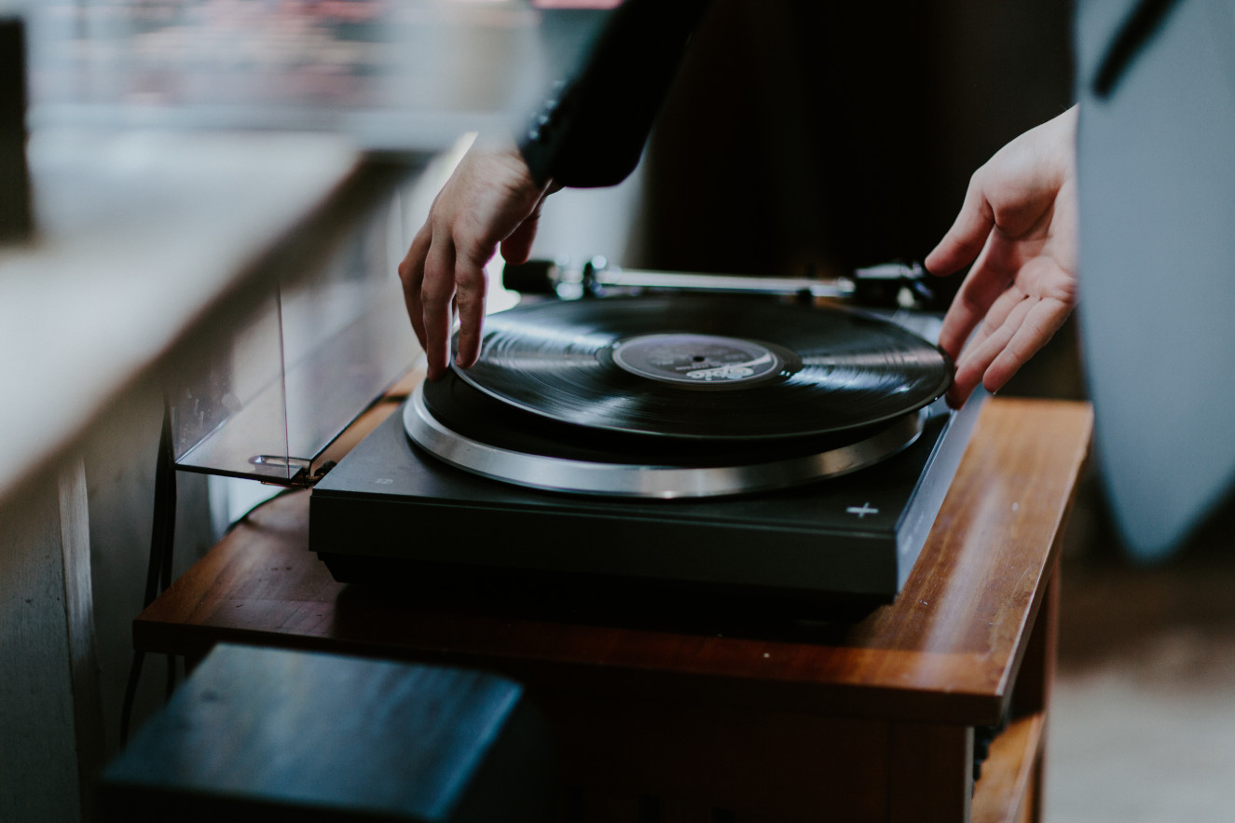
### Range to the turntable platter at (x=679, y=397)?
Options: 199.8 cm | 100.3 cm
100.3 cm

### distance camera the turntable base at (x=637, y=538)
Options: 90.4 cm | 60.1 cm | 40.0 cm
90.4 cm

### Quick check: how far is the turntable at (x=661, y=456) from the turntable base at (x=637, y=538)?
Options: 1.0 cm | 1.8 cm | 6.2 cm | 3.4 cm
6.2 cm

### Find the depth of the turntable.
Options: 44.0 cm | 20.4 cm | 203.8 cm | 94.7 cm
94.7 cm

